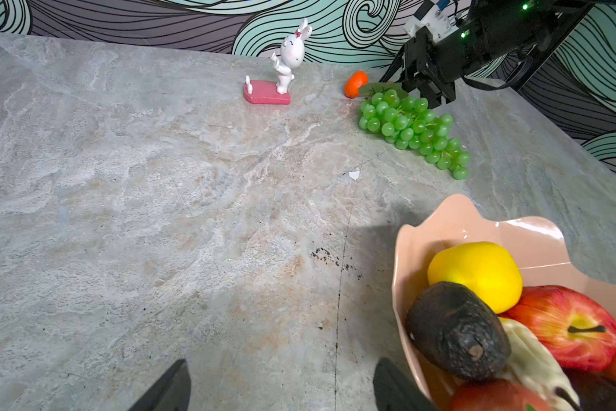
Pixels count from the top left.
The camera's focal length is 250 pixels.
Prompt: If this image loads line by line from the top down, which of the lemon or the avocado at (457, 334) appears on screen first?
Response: the lemon

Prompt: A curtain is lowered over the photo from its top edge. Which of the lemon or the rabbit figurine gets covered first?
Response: the rabbit figurine

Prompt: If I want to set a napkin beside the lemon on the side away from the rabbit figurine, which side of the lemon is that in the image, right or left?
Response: right

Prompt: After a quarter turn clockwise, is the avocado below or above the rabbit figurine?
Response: below

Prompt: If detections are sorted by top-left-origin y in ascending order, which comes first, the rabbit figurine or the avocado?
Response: the rabbit figurine

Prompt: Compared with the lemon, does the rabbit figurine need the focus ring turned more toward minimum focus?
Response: no

